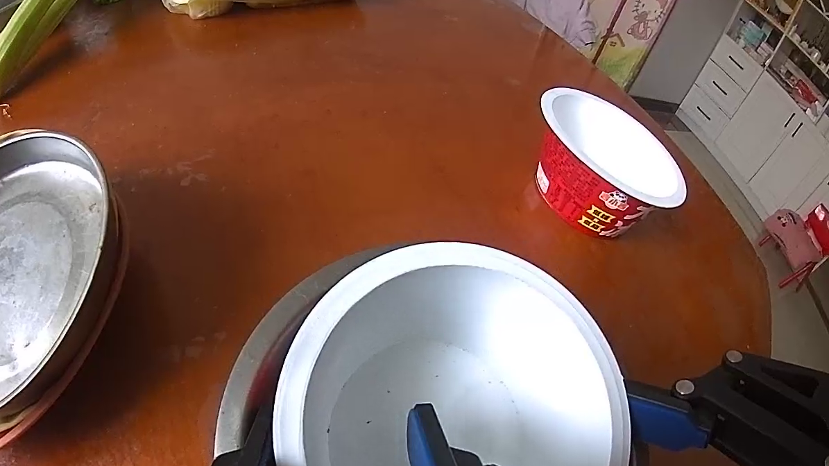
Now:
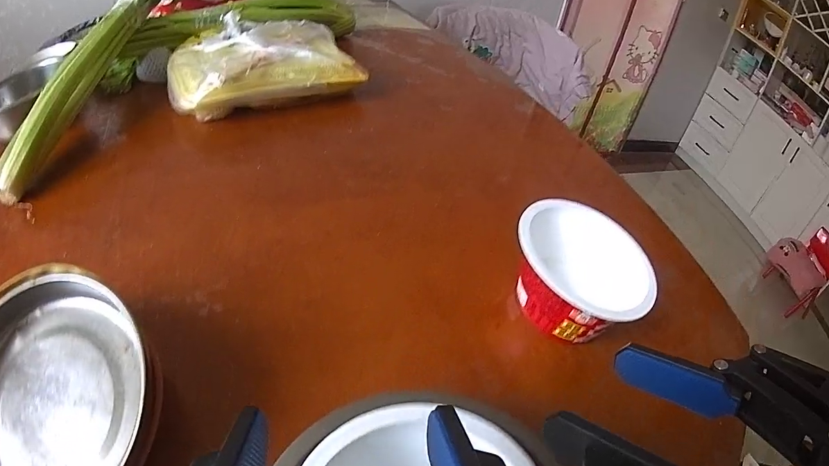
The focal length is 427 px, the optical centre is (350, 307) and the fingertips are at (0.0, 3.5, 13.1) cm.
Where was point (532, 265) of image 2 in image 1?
[558, 139]
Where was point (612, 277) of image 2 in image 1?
[641, 170]
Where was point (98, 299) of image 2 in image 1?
[66, 161]
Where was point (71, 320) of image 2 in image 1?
[34, 187]
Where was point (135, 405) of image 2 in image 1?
[92, 263]
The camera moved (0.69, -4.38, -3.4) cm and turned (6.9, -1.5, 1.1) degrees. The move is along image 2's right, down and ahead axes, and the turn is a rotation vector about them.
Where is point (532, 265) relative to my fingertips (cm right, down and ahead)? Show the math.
Same point in image 1: (558, 139)
Lens distortion: too large to triangulate
Estimated depth ≈ 23.6 cm
Right of the camera ≈ 10.7 cm
Down from the camera ≈ -2.5 cm
From the fingertips = (right, down, depth) - fingertips = (10.7, -2.5, 23.6) - (0.0, 3.5, 13.1) = (10.7, -6.0, 10.5) cm
Between the fingers? no
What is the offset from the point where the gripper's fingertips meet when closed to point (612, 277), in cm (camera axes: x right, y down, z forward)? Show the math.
Same point in image 1: (641, 170)
Lens distortion: too large to triangulate
Estimated depth ≈ 27.5 cm
Right of the camera ≈ 19.6 cm
Down from the camera ≈ -2.2 cm
From the fingertips = (right, down, depth) - fingertips = (19.6, -2.2, 27.5) - (0.0, 3.5, 13.1) = (19.6, -5.7, 14.4) cm
Between the fingers? no
